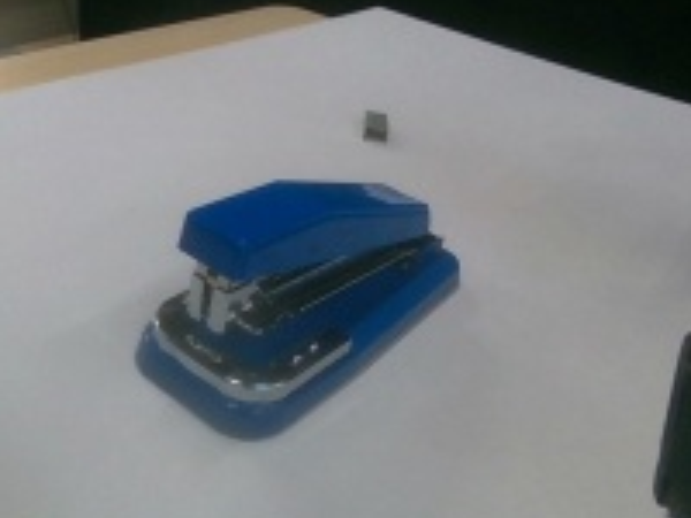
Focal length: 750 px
Q1. The surface at (578, 402) or the surface at (215, 60), farther from camera?
A1. the surface at (215, 60)

Q2. Need depth of the stapler at pixel (298, 295) from the camera. Answer in mm.
A2. about 239mm

Q3. Give the depth of the surface at (229, 267) relative to the camera. Answer in mm.
A3. about 201mm

Q4. Out of the block at pixel (378, 122) and the surface at (492, 98), which is closer in?
A4. the block at pixel (378, 122)

Q5. Hey, which is nearer the camera, the surface at (357, 15) or the surface at (440, 246)?
A5. the surface at (440, 246)

Q6. So how far away from us is the surface at (475, 70) in this picture, in mm?
A6. about 562mm

Q7. Tell me how far it is between the stapler at pixel (298, 295) and the block at pixel (378, 122). Answer in mm.
A7. about 210mm

